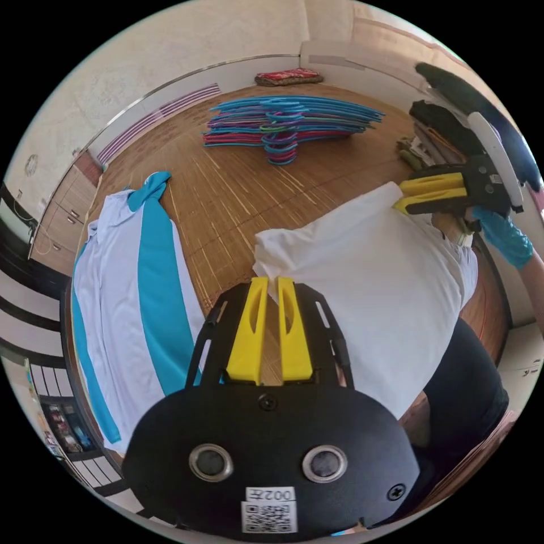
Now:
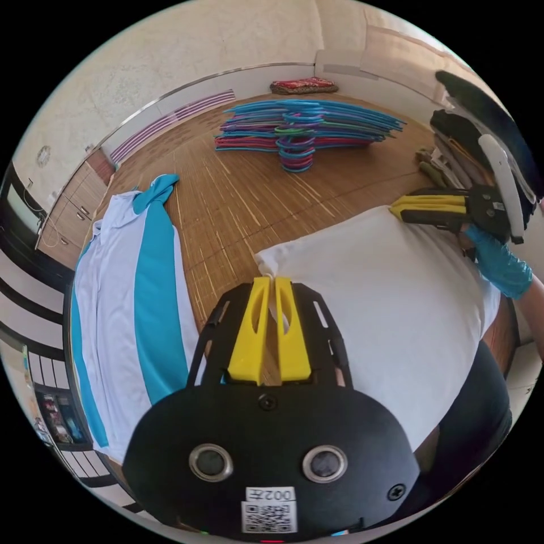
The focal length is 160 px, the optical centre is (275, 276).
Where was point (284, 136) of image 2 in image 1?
[269, 133]
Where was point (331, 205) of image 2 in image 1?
[313, 194]
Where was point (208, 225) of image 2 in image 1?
[203, 217]
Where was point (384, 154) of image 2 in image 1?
[364, 145]
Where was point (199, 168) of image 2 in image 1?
[190, 164]
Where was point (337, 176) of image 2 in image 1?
[319, 167]
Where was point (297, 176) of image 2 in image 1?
[282, 168]
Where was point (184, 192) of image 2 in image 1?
[177, 188]
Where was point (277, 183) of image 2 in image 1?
[264, 175]
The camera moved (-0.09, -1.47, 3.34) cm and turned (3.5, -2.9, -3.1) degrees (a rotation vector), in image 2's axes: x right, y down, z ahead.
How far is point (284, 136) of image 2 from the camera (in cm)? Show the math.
Match in image 1: (269, 133)
Lens distortion: too large to triangulate
Depth ≈ 19.9 cm
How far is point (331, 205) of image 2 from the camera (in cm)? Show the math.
Match in image 1: (313, 194)
Lens distortion: too large to triangulate
Depth ≈ 23.2 cm
